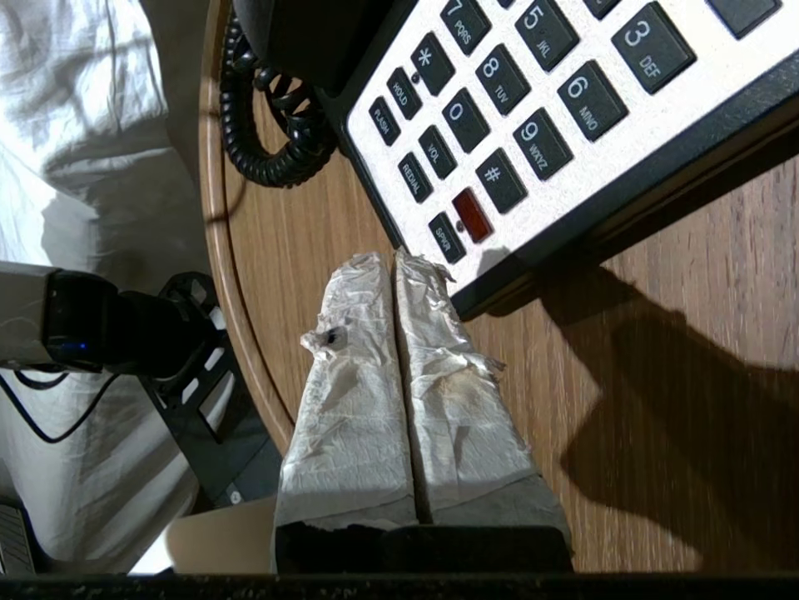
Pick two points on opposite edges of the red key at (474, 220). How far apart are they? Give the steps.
True span ~ 1.5 cm
Edges: (459, 194), (485, 239)
Span in the image = sqrt((485 - 459)**2 + (239 - 194)**2) = 52 px
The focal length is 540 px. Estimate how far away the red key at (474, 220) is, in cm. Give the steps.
Distance = focal length * true span / span in the image = 540 * 1.5 / 52 = 15.6 cm
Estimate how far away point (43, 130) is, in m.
0.476
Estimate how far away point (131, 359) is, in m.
0.519
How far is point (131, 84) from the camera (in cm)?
45.7
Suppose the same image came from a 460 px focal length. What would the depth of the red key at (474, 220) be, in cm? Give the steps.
Distance = focal length * true span / span in the image = 460 * 1.5 / 52 = 13.3 cm
